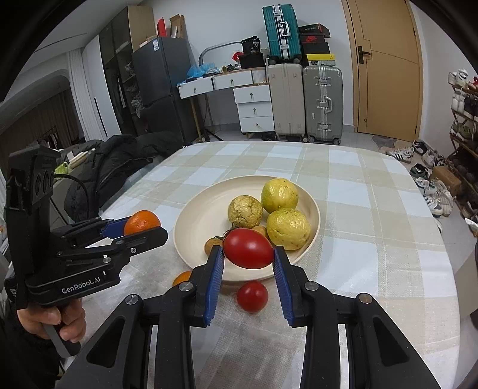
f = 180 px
> Estimate the tomato at (248, 249)'s real width, not how big it looks in the image. Use m.
0.032 m
> Which would the camera see as farther away: the dark jacket at (122, 156) or the tomato at (248, 249)?
the dark jacket
> From the camera, how far is the orange at (143, 220), in m?
0.154 m
> What's the depth of the cream plate in this frame, in m?
0.277 m
